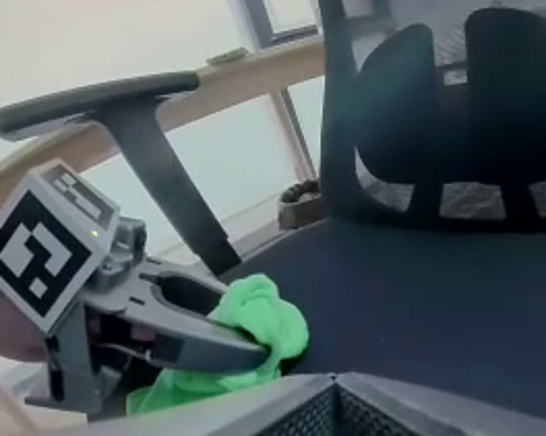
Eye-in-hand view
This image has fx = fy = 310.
Do you have the cloth in sight? Return JSON.
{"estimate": true}
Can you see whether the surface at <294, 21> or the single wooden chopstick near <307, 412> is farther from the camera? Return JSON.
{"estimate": null}
What's the camera depth reading for the surface at <79, 339> in centimeters? Return JSON.
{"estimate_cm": 16.3}
